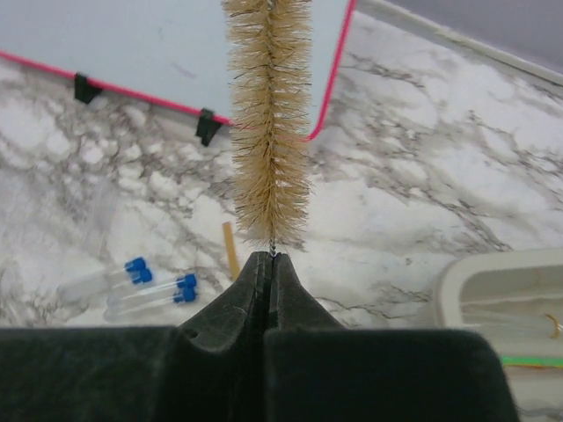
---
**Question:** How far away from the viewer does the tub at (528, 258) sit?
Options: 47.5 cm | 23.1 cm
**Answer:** 23.1 cm

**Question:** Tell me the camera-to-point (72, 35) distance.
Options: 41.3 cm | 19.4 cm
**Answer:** 41.3 cm

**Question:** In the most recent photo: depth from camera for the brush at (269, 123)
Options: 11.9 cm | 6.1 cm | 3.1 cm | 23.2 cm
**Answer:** 11.9 cm

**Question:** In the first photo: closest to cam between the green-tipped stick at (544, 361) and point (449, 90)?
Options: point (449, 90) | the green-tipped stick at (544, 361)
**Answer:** the green-tipped stick at (544, 361)

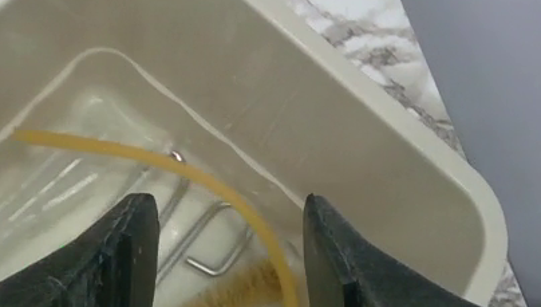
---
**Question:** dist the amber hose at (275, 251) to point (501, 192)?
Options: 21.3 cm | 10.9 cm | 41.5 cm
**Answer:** 21.3 cm

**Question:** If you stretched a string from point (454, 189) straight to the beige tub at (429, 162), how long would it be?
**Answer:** 1.6 cm

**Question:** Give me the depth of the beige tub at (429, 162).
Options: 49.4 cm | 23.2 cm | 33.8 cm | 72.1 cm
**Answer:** 23.2 cm

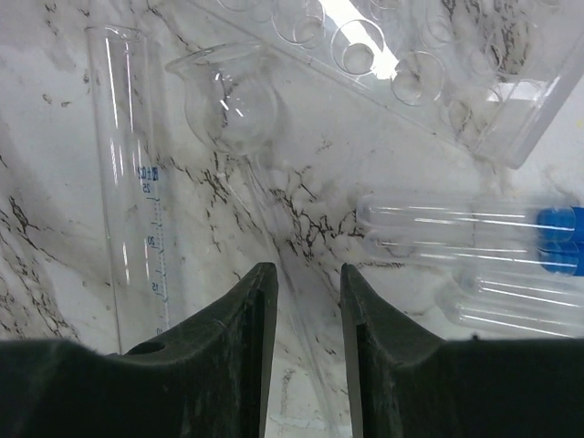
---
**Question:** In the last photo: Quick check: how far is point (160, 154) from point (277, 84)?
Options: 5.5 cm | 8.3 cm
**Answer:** 5.5 cm

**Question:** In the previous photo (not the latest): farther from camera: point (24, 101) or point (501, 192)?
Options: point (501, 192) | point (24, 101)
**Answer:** point (501, 192)

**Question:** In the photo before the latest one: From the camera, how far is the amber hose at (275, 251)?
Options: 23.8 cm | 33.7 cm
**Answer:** 33.7 cm

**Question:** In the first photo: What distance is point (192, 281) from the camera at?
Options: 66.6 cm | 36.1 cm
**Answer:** 36.1 cm

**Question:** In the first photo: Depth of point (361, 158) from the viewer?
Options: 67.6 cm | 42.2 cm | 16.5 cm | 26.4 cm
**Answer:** 42.2 cm

